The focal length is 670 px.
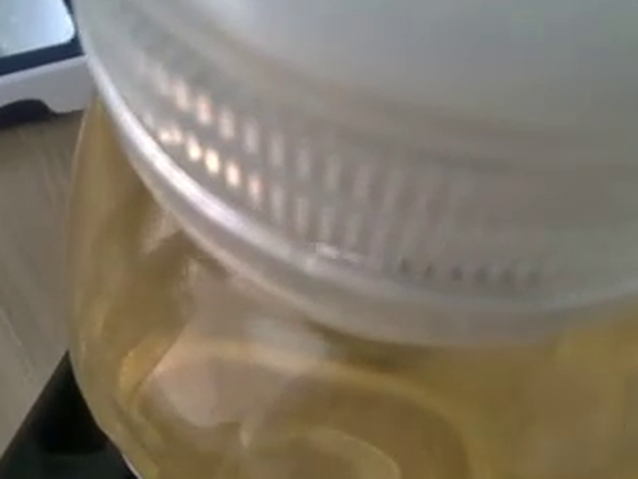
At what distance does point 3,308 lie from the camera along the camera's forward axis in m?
0.36

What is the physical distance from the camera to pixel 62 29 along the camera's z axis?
1.231 feet

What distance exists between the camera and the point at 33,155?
0.41m

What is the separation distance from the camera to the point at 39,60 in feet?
1.18

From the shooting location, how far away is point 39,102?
386 millimetres

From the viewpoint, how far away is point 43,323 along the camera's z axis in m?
0.37
